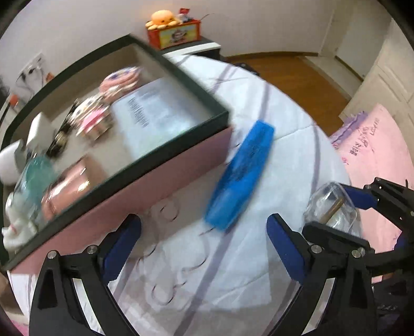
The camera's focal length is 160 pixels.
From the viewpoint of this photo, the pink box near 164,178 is 0.103m away.
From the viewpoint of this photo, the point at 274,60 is 1.514m away.
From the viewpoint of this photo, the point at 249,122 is 0.155m away.
